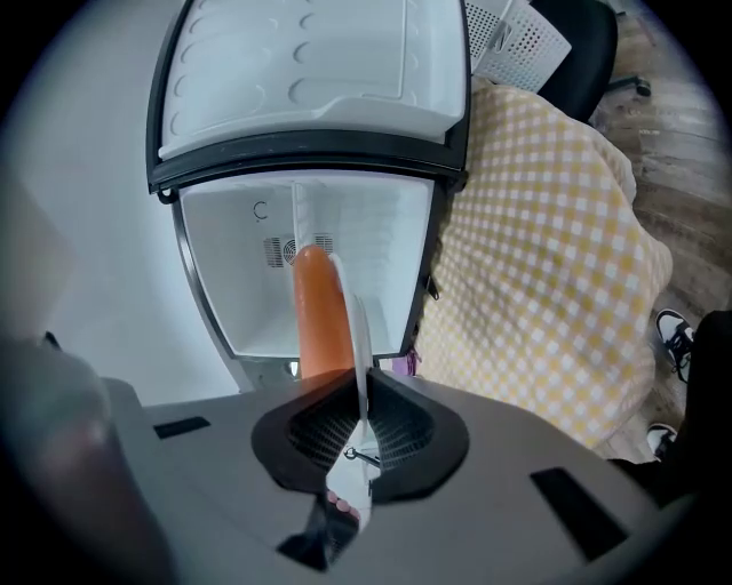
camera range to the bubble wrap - Not found.
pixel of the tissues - Not in this picture.
